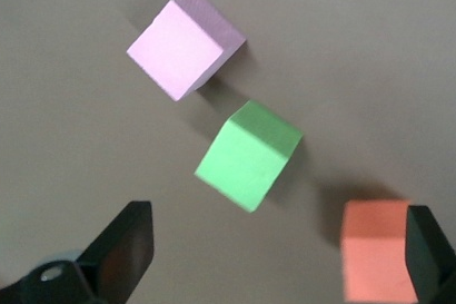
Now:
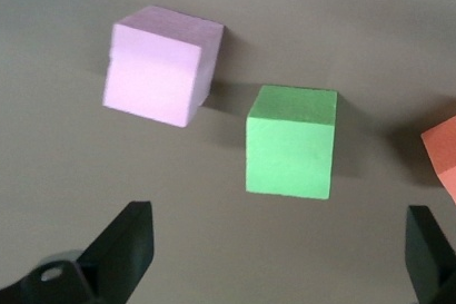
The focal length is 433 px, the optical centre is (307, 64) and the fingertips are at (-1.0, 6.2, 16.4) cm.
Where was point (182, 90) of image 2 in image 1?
[191, 74]
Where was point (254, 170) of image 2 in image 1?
[209, 161]
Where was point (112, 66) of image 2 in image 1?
[149, 27]
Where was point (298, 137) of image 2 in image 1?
[256, 154]
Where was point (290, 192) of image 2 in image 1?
[227, 192]
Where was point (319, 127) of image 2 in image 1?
[276, 154]
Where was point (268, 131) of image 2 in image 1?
[236, 138]
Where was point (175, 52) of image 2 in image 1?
[201, 42]
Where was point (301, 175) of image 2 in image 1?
[243, 183]
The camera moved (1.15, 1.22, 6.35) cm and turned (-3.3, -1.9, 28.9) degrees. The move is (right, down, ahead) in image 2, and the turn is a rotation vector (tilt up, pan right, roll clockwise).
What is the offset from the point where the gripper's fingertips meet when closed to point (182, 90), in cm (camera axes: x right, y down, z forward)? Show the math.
In image 1: (191, 74)
Lens distortion: small
With the camera's turn undone = (191, 74) rotated by (3.3, 1.9, -28.9) degrees = (219, 101)
Disparity in x = 219 − 182 = 37 px
Pixels from centre = 219 − 307 = -88 px
Depth = (focal length × move right − pixels from centre × move ahead) / disparity = (433 × 1.15 − (-88) × 6.35) / 37 = (497.95 − (-558.8)) / 37 = 1056.75 / 37 = 28.6 cm
Right of the camera = (x − centre x) × depth / focal length = (182 − 307) × 28.6 / 433 = -8.3 cm
Down from the camera = (y − centre y) × depth / focal length = (90 − 64) × 28.6 / 433 = 1.7 cm
Offset = (right, down, depth) − fingertips = (-8.3, 1.7, 28.6) − (-1.0, 6.2, 16.4) = (-7.3, -4.5, 12.2) cm
Between the fingers? no
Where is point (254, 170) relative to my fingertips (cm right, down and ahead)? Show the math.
In image 1: (209, 161)
Lens distortion: small
With the camera's turn undone = (209, 161) rotated by (3.3, 1.9, -28.9) degrees = (276, 167)
Disparity in x = 276 − 254 = 22 px
Pixels from centre = 276 − 307 = -31 px
Depth = (focal length × move right − pixels from centre × move ahead) / disparity = (433 × 1.15 − (-31) × 6.35) / 22 = (497.95 − (-196.85)) / 22 = 694.8 / 22 = 31.6 cm
Right of the camera = (x − centre x) × depth / focal length = (254 − 307) × 31.6 / 433 = -3.9 cm
Down from the camera = (y − centre y) × depth / focal length = (170 − 64) × 31.6 / 433 = 7.7 cm
Offset = (right, down, depth) − fingertips = (-3.9, 7.7, 31.6) − (-1.0, 6.2, 16.4) = (-2.9, 1.5, 15.2) cm
Between the fingers? no
